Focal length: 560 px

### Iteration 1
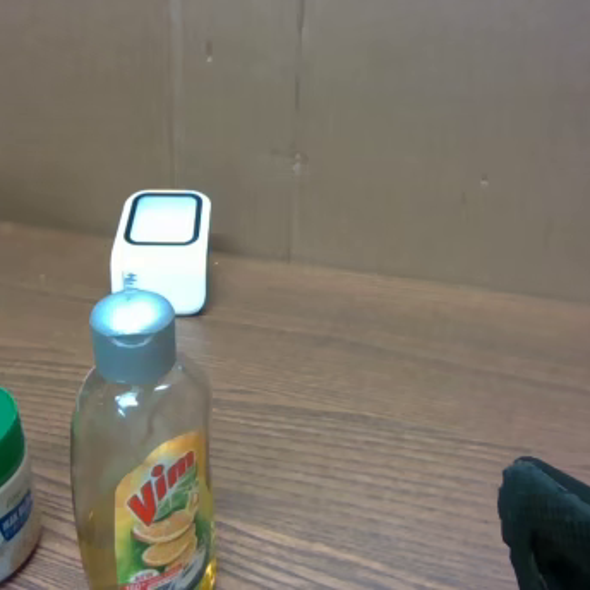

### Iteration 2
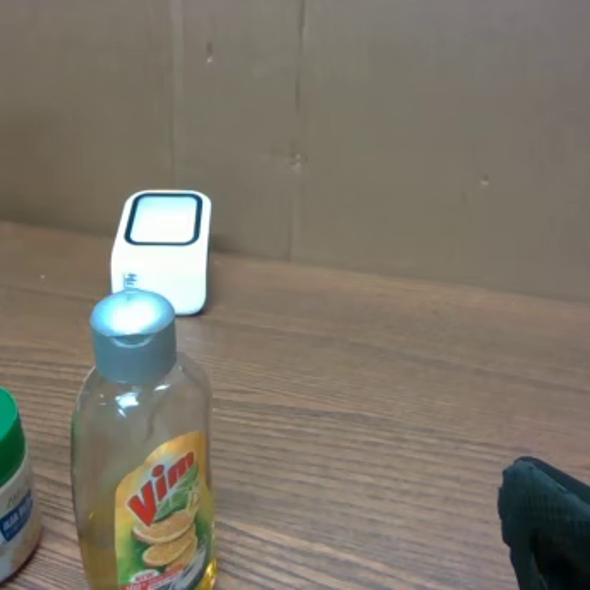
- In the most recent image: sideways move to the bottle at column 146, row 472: Left 3 centimeters
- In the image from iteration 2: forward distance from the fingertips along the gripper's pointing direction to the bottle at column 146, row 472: 9 centimeters
